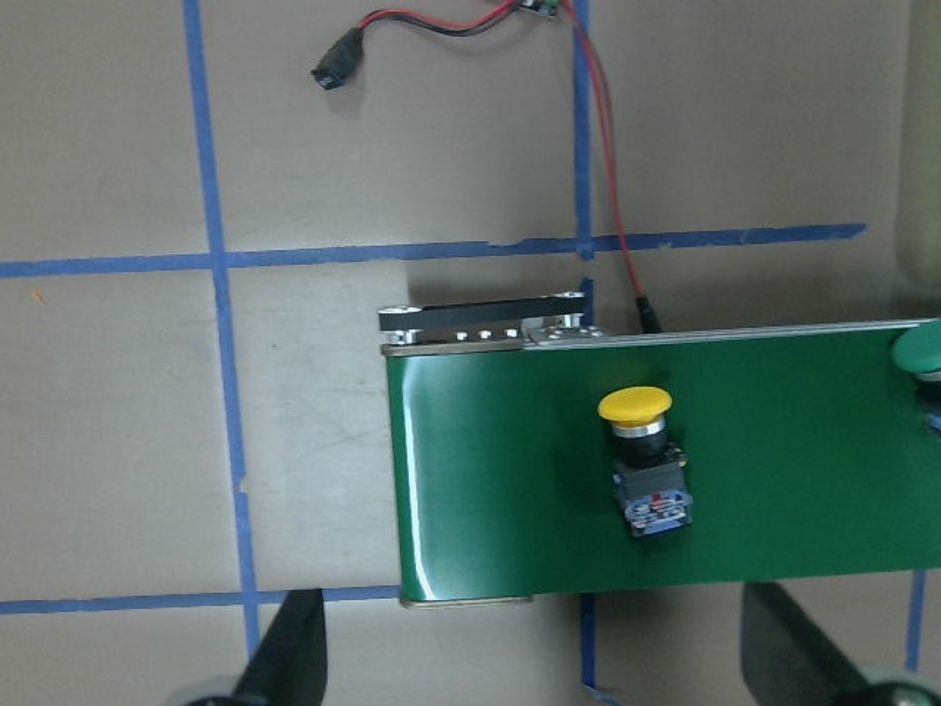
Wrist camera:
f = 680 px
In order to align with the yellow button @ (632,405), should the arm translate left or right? Right.
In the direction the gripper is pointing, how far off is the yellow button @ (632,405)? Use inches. 8.6 inches.
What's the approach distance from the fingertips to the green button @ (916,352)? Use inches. 9.1 inches.
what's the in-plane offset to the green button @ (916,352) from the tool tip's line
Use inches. Right 9.3 inches / up 1.3 inches.
